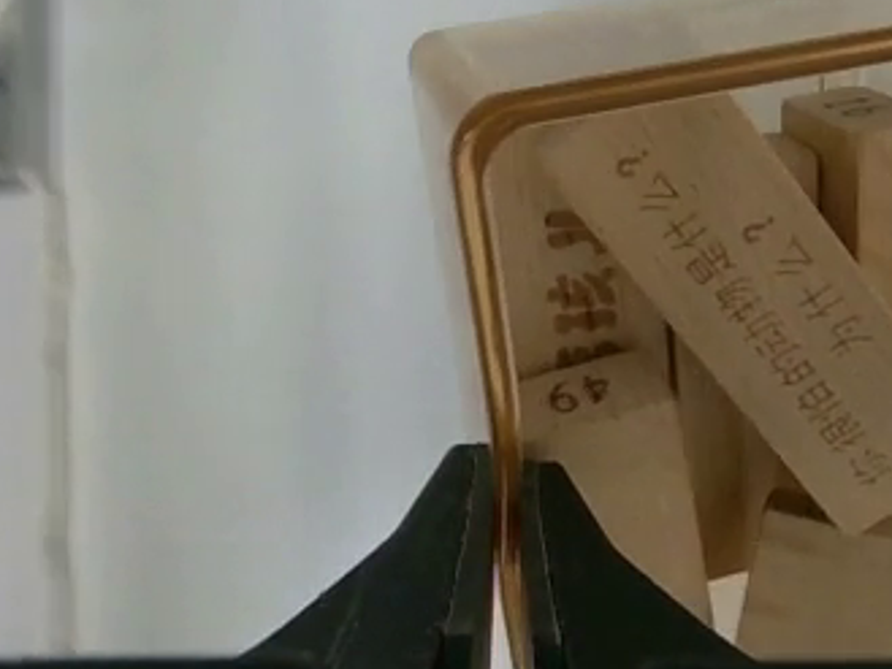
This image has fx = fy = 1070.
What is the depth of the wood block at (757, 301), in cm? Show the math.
Actual span ≈ 2.4 cm
Opposite edges: (696, 351), (835, 239)
Span in pixels = √((835 − 696)² + (351 − 239)²) = 179 px
Distance = focal length × actual span ÷ span in pixels = 1070 × 2.4 ÷ 179 = 14.3 cm
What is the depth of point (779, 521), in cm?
16.2
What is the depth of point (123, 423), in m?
0.367
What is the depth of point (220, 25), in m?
0.367
